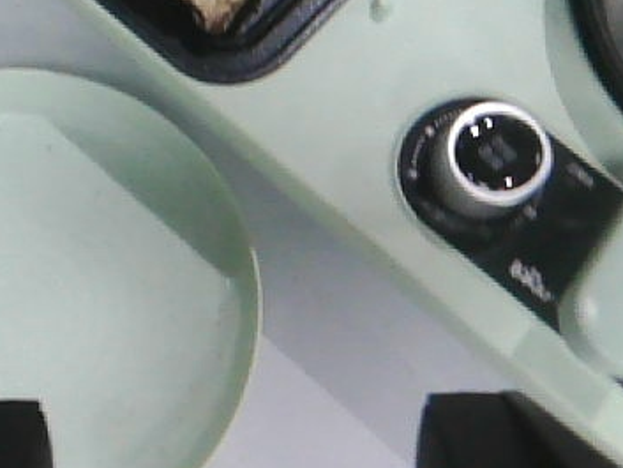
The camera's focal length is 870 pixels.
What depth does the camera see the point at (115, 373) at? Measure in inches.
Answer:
Roughly 12.5 inches from the viewpoint.
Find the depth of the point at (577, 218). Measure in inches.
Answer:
It's about 11.3 inches away.
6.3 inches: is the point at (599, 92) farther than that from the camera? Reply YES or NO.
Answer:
YES
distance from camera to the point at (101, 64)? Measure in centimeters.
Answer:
Roughly 34.7 centimeters from the viewpoint.
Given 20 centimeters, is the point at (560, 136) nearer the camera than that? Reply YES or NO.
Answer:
NO
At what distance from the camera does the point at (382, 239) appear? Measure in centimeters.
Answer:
About 28.3 centimeters.
